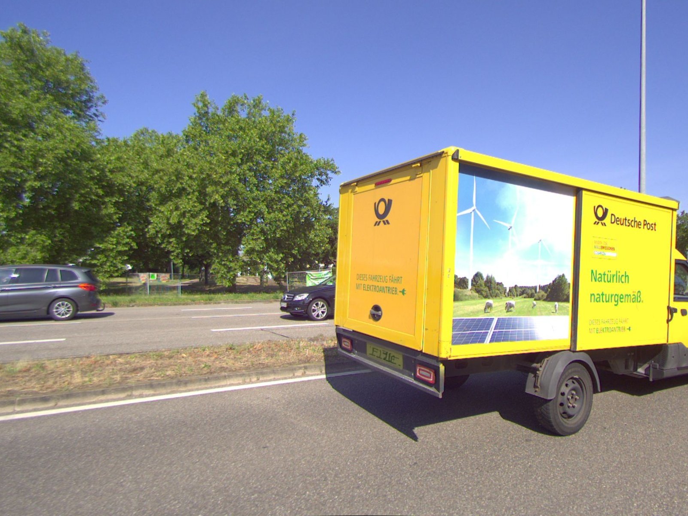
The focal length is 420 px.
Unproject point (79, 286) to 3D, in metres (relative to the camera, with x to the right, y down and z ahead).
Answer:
(-7.74, 0.80, 12.92)

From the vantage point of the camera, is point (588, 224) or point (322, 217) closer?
point (322, 217)

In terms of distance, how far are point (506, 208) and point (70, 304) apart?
13.3 metres

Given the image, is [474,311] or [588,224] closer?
[474,311]

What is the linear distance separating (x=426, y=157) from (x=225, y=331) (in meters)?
7.12

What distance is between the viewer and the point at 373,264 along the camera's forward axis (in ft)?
9.10

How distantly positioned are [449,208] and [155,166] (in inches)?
1291

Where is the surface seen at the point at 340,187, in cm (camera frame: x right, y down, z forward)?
(-2, -42, 262)

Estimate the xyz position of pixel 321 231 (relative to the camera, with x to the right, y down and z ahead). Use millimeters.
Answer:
(-132, -153, 2612)

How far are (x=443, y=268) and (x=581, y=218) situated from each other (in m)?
1.66

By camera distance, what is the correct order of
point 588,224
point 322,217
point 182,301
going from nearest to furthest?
1. point 322,217
2. point 588,224
3. point 182,301

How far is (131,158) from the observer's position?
2960 centimetres

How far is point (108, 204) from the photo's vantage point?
28.7 m

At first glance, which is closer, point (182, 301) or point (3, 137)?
point (182, 301)

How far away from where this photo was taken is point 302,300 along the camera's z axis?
9.17 feet

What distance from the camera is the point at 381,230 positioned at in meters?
2.79

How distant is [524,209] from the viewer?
3.36m

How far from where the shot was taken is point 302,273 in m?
2.83

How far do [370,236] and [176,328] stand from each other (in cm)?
814

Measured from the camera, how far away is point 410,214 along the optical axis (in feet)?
9.51

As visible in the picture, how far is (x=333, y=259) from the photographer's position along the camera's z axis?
2.60 m

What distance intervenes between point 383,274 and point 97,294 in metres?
13.0

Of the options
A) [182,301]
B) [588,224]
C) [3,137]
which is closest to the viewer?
[588,224]
